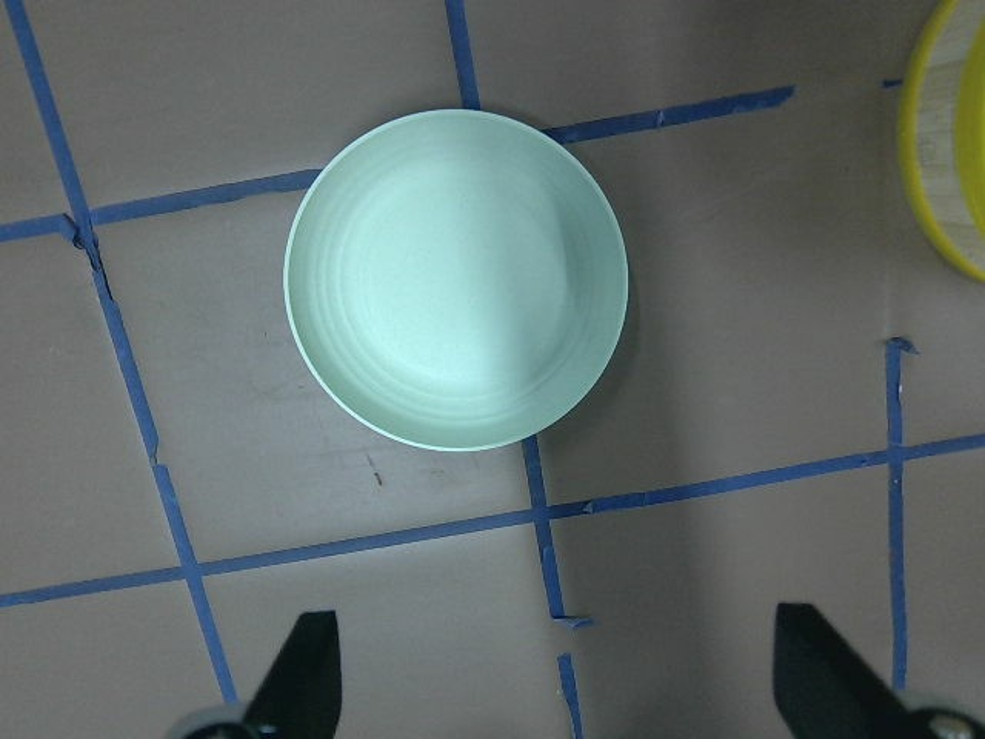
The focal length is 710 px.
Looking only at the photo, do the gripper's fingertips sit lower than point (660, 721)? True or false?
false

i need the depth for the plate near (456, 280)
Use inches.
17.1

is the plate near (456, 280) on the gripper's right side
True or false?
false

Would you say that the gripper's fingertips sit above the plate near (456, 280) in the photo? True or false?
false

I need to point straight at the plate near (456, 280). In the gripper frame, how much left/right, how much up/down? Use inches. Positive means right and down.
-1.5, -3.2

